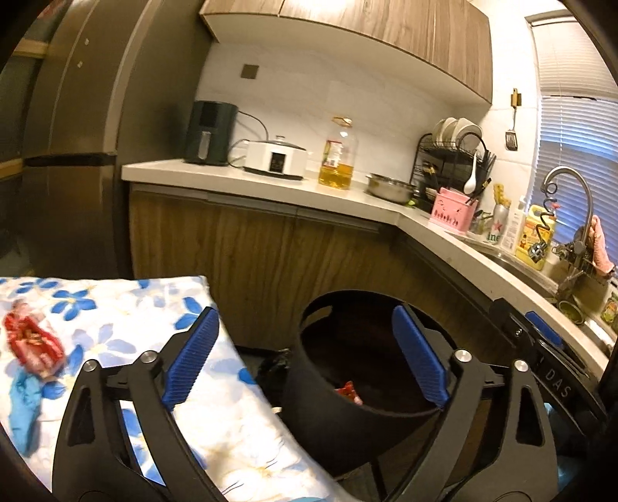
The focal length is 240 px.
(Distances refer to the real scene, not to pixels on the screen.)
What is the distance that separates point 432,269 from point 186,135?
1.094 m

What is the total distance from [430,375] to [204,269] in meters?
0.827

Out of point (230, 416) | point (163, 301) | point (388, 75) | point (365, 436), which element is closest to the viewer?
point (365, 436)

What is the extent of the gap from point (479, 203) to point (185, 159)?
4.823ft

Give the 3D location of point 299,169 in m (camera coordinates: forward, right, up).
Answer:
(0.980, -0.033, 0.327)

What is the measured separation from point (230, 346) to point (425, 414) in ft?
0.852

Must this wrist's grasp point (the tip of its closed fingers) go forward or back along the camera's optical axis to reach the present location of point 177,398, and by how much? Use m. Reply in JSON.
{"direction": "back", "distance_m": 0.072}

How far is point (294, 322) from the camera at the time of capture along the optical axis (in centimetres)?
90.4

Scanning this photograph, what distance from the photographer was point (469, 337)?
0.384 m

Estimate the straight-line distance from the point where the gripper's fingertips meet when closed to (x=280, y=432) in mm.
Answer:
180

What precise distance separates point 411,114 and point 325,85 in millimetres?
545

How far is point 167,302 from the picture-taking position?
13.29 inches

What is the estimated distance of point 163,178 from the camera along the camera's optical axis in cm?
64.2

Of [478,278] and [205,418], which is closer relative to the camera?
[205,418]

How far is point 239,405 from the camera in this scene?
21.0cm

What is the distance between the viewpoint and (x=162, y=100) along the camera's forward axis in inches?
27.78

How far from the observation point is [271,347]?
3.148 ft

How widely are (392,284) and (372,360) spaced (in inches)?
16.80

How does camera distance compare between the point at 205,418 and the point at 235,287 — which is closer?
the point at 205,418

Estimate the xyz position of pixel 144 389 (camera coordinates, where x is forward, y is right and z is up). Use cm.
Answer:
(5.0, -5.1, -4.5)

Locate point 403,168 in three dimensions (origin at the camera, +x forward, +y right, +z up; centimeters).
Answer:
(128.2, 57.9, 46.7)

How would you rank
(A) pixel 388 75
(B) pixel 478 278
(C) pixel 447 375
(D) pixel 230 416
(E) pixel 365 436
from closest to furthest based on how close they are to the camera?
(C) pixel 447 375
(E) pixel 365 436
(D) pixel 230 416
(B) pixel 478 278
(A) pixel 388 75

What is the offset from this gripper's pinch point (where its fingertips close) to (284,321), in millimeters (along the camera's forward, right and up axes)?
(769, -90, -266)

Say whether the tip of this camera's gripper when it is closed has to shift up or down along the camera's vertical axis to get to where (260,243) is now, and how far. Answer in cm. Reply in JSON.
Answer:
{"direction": "up", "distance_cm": 4.3}

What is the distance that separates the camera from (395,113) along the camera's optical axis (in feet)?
3.788

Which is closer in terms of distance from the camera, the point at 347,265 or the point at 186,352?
the point at 186,352

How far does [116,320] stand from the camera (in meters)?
0.250
